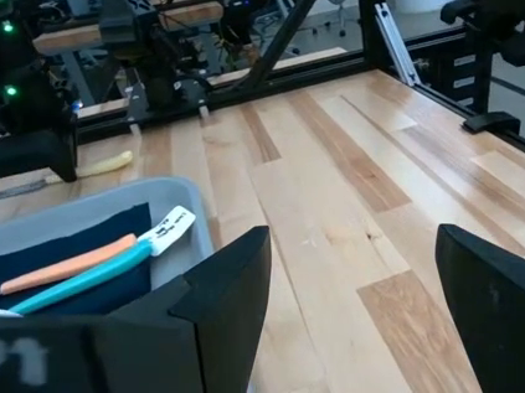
In the gripper's own coordinates, how far up or down is the orange-handled fork at (67, 268) from its approach axis?
Answer: Relative to where the jaws point in the wrist view, the orange-handled fork at (67, 268) is 5.3 inches down.
How far forward of the tool tip is the orange-handled fork at (67, 268), along the tool axis?
Answer: The approach-axis offset between the TCP and the orange-handled fork at (67, 268) is 7.6 inches.
Which way, and how far, should the hand shift sideways to be centered on the orange-handled fork at (67, 268)?
Answer: Compared with the fingertips, the orange-handled fork at (67, 268) sits off to the side by 8.9 inches left.
